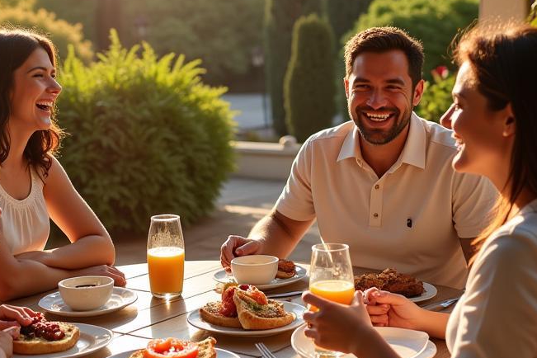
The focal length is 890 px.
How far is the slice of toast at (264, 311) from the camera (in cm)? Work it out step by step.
Opposite edges: (236, 315), (295, 315)
Physical size ≈ 13.4 cm
Apparent size = 295 - 236 = 59 px
Depth = focal length × physical size / apparent size = 890 × 13.4 / 59 = 202.1 cm
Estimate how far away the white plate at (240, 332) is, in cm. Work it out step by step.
Opposite edges: (187, 322), (304, 312)
Physical size ≈ 27.0 cm
Apparent size = √((304 - 187)² + (322 - 312)²) = 117 px
Depth = focal length × physical size / apparent size = 890 × 27.0 / 117 = 205.4 cm
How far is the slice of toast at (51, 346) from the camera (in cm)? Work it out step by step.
Opposite edges: (14, 340), (79, 337)
Physical size ≈ 13.7 cm
Apparent size = √((79 - 14)² + (340 - 337)²) = 65 px
Depth = focal length × physical size / apparent size = 890 × 13.7 / 65 = 187.6 cm
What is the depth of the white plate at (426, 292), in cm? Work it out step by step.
Opposite edges: (432, 284), (418, 304)
Physical size ≈ 6.0 cm
Apparent size = √((432 - 418)² + (304 - 284)²) = 24 px
Depth = focal length × physical size / apparent size = 890 × 6.0 / 24 = 222.5 cm
